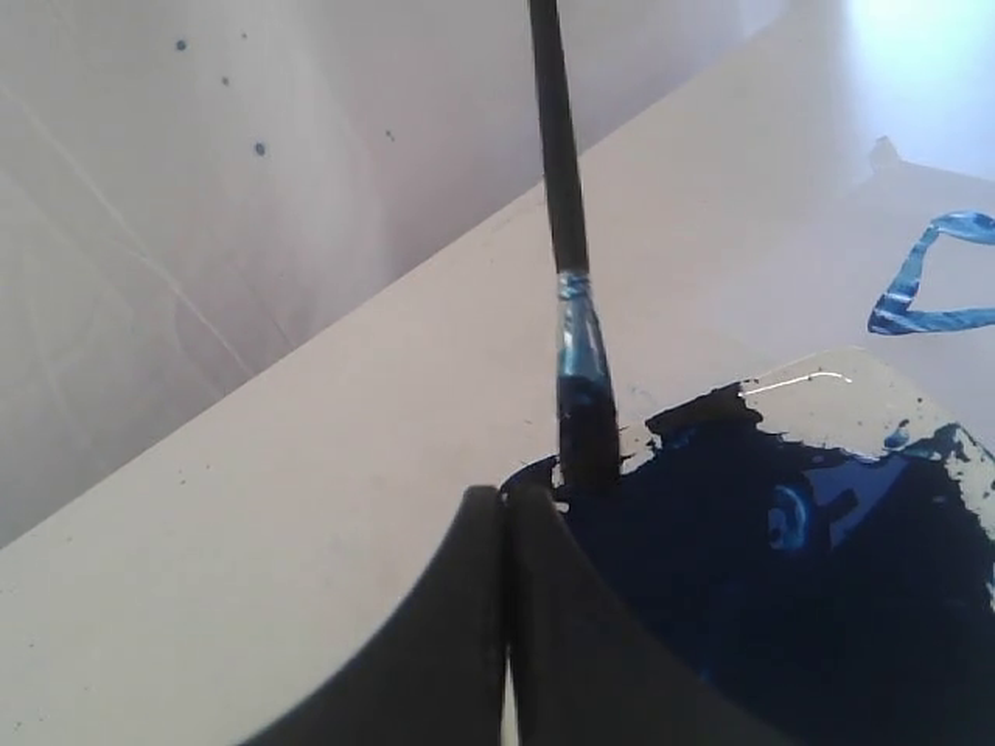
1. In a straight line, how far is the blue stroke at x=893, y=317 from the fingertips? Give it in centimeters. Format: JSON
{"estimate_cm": 43.2}
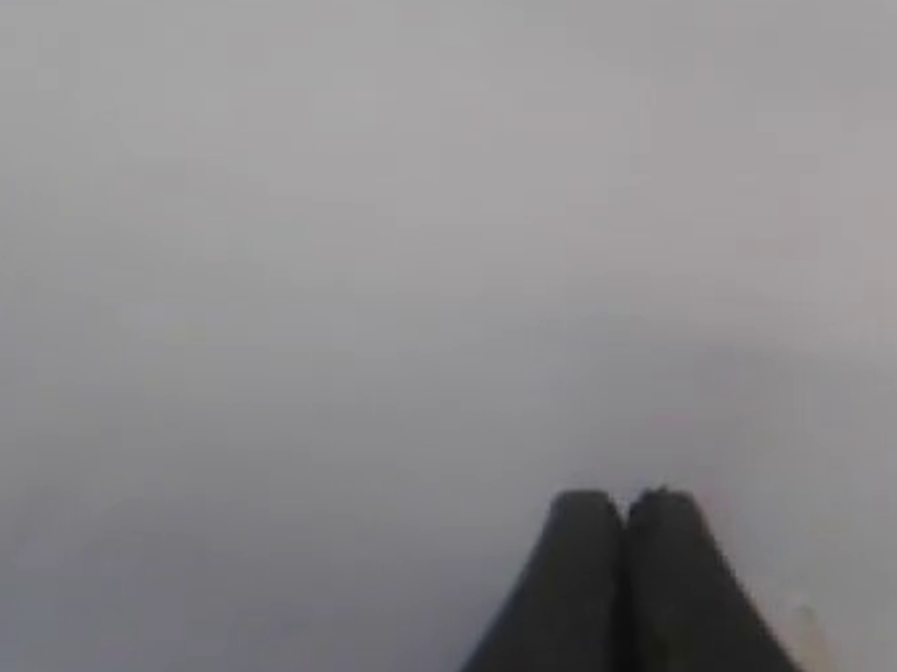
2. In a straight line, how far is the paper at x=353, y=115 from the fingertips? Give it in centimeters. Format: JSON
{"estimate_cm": 6.3}
